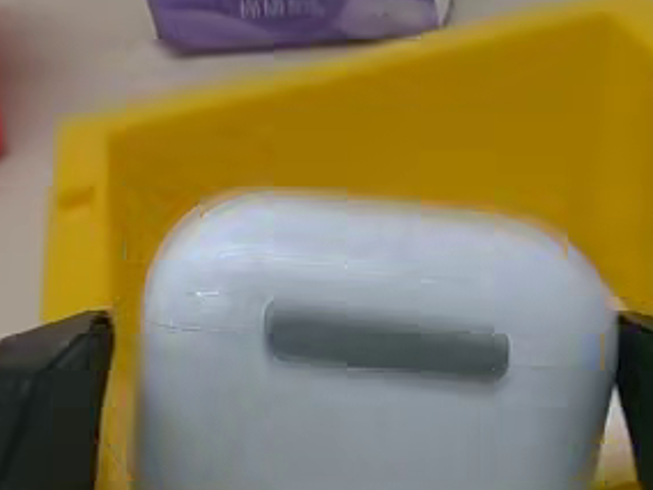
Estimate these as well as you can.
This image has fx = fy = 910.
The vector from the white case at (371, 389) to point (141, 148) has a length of 10.1cm.
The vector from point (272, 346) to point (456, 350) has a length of 1.9cm.
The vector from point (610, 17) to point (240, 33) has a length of 21.5cm.
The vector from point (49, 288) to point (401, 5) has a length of 24.3cm.
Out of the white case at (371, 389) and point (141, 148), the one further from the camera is point (141, 148).
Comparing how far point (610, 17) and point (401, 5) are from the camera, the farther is point (401, 5).
